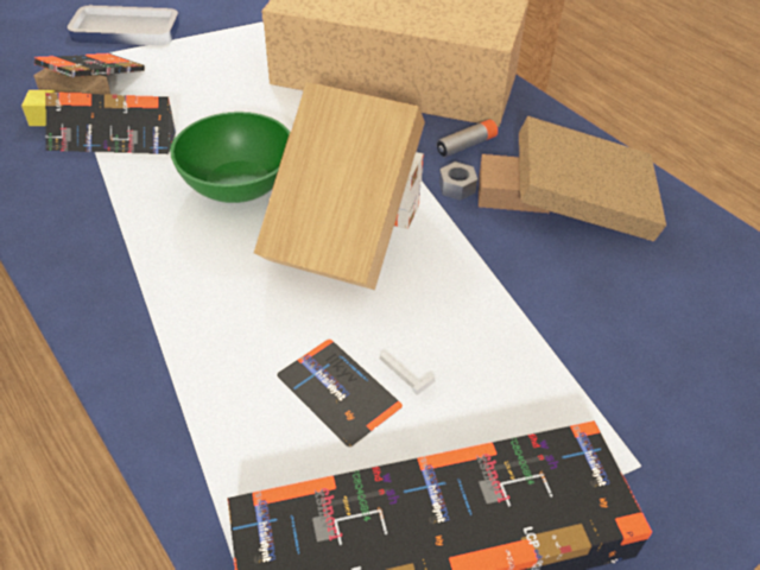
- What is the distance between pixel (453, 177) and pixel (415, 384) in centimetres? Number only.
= 24.9
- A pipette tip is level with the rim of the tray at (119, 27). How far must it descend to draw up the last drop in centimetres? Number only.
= 0.8
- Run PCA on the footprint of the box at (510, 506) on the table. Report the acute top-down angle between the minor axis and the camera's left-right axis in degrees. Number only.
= 75
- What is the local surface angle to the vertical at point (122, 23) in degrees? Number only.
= 90
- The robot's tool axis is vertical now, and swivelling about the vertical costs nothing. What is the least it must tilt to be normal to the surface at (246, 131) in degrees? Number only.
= 65
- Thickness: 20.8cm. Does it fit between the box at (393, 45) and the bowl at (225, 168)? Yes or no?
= no
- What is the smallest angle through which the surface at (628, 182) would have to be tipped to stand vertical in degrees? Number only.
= 76
